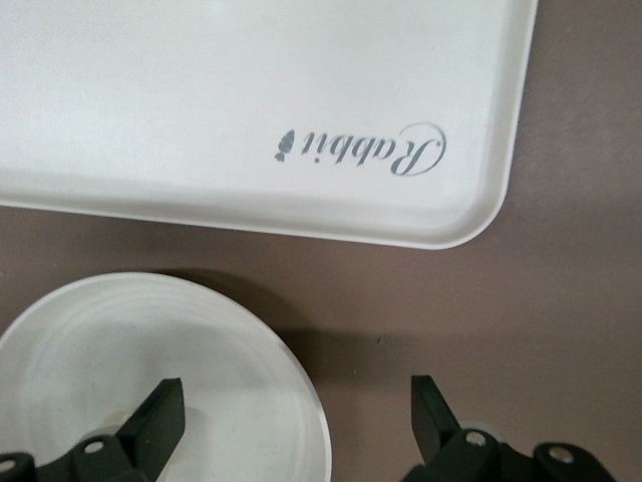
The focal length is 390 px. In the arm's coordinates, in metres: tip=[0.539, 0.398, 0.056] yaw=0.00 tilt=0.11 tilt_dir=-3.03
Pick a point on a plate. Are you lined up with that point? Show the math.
Plate: at (202, 342)
Going straight down, the gripper lands at: (314, 334)
Gap right in the picture ≈ -0.063 m
Gap up in the picture ≈ -0.002 m
Picture right, in the arm's axes = (cos(yaw), sin(yaw)) = (cos(0.00), sin(0.00)) = (1.000, 0.000)
Picture up, in the arm's axes = (-sin(yaw), cos(yaw)) = (0.000, 1.000)
Move = gap right × picture right + gap up × picture up = -0.063 × (1.000, 0.000) + (-0.002) × (0.000, 1.000) = (-0.063, -0.002) m
Goal = tip + move = (0.539, 0.398) + (-0.063, -0.002) = (0.476, 0.396) m
Length of the move = √((-0.063)² + (-0.002)²) = 0.063 m
Lined up (within 0.02 m)? 0.063 ≥ 0.02, so no
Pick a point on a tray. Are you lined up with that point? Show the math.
Tray: at (252, 100)
Going straight down, the gripper lands at: (314, 334)
Gap right in the picture ≈ -0.030 m
Gap up in the picture ≈ 0.128 m
Picture right, in the arm's axes = (cos(yaw), sin(yaw)) = (cos(0.00), sin(0.00)) = (1.000, 0.000)
Picture up, in the arm's axes = (-sin(yaw), cos(yaw)) = (0.000, 1.000)
Move = gap right × picture right + gap up × picture up = -0.030 × (1.000, 0.000) + 0.128 × (0.000, 1.000) = (-0.030, 0.128) m
Goal = tip + move = (0.539, 0.398) + (-0.030, 0.128) = (0.509, 0.526) m
Length of the move = √((-0.030)² + 0.128²) = 0.131 m
Lined up (within 0.02 m)? 0.131 ≥ 0.02, so no
